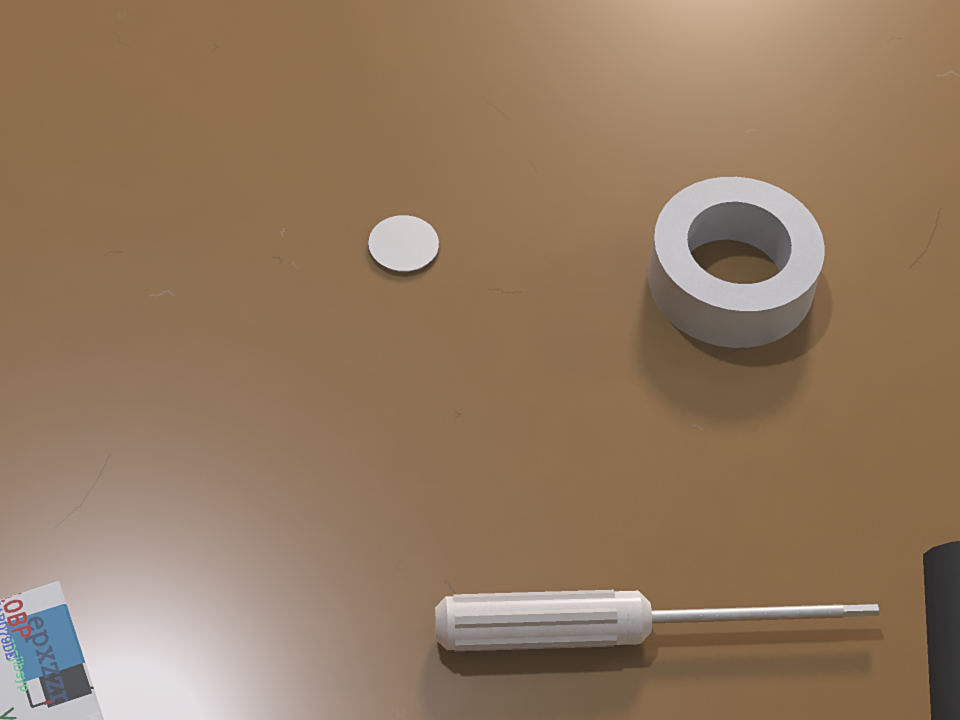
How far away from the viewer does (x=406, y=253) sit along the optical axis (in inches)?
25.51

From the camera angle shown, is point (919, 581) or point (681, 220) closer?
point (919, 581)

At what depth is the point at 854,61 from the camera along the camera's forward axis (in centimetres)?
70.5

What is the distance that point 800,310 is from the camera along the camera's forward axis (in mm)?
632

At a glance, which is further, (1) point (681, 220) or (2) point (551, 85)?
(2) point (551, 85)

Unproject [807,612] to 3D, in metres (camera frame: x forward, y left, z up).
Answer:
(0.573, -0.090, -0.070)

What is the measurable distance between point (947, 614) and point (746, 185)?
0.245 meters

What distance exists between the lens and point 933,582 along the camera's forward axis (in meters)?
0.433

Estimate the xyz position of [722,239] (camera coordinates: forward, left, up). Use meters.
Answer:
(0.658, -0.077, 0.038)

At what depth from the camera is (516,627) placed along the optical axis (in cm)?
56.2

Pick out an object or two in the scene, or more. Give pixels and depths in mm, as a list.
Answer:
- coin (403, 244): 650 mm
- screwdriver (586, 618): 563 mm

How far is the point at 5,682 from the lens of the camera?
53.1cm

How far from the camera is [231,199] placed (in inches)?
26.00

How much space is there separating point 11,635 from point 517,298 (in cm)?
19.1

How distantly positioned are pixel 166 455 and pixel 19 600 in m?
0.076

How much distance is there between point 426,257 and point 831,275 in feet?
0.417

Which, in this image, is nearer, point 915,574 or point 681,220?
point 915,574

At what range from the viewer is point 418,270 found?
646 millimetres
